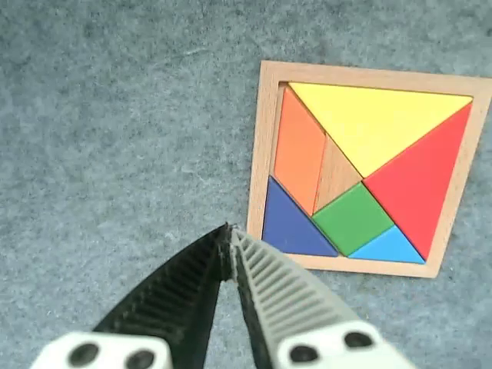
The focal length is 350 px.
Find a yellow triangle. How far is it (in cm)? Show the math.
Pixel: (377, 124)
Edge pixels: (373, 171), (380, 89)
Size in pixels = sqrt((380 - 373)^2 + (171 - 89)^2) = 82 px
Actual size ≈ 4.4 cm
Distance from the camera = focal length * actual size / size in pixels = 350 * 4.4 / 82 = 18.8 cm
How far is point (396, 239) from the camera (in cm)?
20.8
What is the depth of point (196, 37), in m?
0.181
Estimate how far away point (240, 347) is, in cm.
24.6
